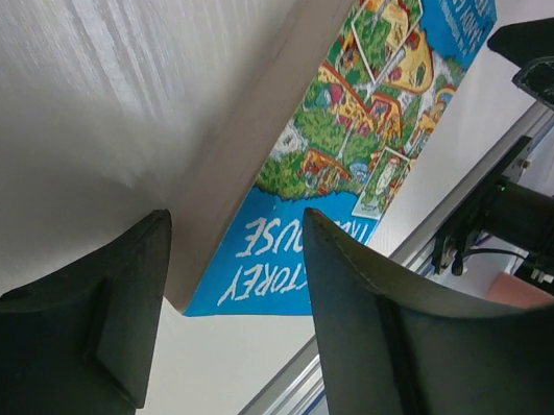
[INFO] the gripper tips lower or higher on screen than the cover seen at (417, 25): lower
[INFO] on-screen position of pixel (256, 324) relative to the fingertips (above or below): below
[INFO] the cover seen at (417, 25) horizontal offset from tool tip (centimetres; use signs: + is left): -8
